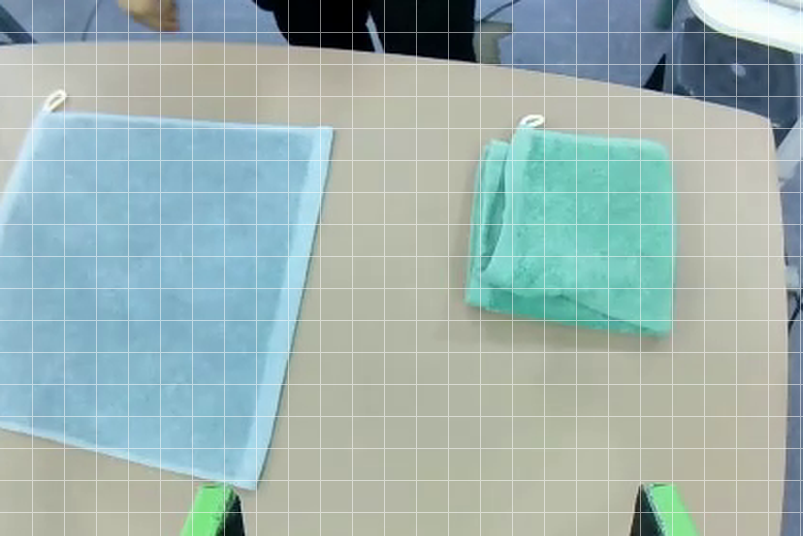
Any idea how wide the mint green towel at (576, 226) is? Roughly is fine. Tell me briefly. 180 millimeters, roughly.
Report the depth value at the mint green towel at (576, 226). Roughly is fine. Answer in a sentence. The depth is 569 millimeters.
